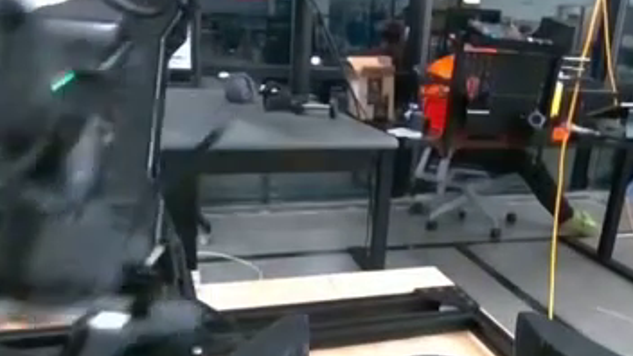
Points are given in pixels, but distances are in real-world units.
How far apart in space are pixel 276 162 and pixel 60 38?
0.658 meters

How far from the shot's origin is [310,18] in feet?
4.607

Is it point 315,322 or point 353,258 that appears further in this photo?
point 353,258

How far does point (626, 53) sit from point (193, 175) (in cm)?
428.4

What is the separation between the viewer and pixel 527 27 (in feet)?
7.643

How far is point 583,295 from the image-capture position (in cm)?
266.1

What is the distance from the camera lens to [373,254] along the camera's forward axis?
259.0 cm

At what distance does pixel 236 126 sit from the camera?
1064 mm

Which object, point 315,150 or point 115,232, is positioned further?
point 315,150

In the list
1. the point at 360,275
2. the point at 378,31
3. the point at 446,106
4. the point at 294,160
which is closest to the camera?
the point at 360,275

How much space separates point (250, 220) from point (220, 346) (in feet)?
9.552

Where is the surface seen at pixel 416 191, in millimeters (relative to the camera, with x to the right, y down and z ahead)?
(637, 90, 3682)

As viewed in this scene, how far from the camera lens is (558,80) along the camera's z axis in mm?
2308

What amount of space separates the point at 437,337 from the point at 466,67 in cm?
166.2

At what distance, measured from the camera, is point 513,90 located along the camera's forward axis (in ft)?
7.317

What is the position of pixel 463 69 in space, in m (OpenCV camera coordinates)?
(0.539, -0.395, 2.147)

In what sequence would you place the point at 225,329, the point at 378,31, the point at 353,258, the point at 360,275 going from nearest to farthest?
1. the point at 225,329
2. the point at 360,275
3. the point at 353,258
4. the point at 378,31

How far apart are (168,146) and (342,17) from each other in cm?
290.4

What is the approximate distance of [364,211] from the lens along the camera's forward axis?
3.706m

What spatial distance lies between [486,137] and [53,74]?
2.116 m

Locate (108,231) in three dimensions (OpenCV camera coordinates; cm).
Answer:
(-10.7, 2.8, 31.0)

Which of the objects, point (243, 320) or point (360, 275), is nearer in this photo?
point (243, 320)

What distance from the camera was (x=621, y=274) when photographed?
2890 mm
